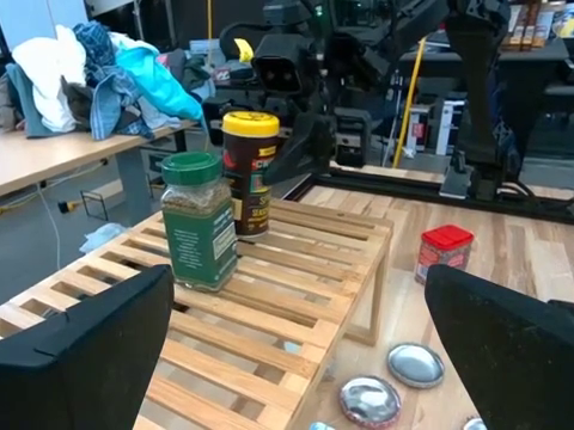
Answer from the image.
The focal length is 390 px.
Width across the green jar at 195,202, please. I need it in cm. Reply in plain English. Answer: I'd put it at 5.3 centimeters.
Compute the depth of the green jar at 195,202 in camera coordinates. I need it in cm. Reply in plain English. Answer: 28.2 centimeters from the camera.
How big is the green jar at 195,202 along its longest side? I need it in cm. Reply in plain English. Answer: 11.0 centimeters, roughly.
